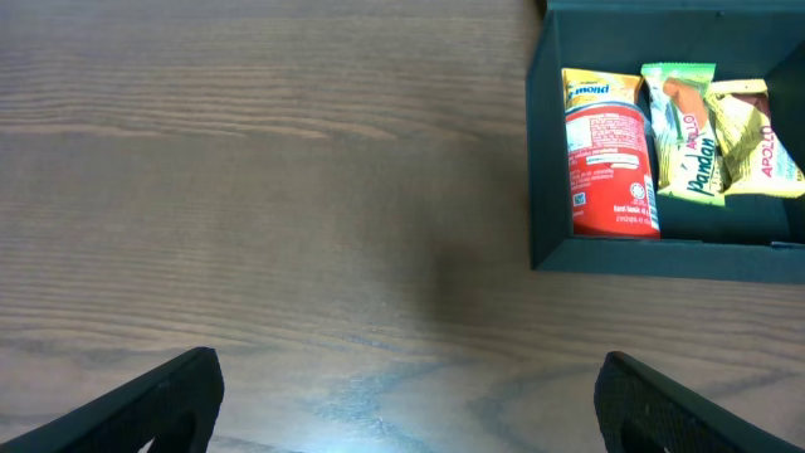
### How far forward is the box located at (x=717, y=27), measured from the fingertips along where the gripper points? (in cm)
approx. 26.1 cm

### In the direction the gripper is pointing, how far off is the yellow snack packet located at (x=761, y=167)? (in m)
approx. 0.209 m

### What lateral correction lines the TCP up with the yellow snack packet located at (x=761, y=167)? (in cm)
right: 25.6 cm

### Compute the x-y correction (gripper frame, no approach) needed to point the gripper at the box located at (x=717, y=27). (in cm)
right: 22.9 cm, then up: 7.3 cm

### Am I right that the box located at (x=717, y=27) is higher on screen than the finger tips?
yes

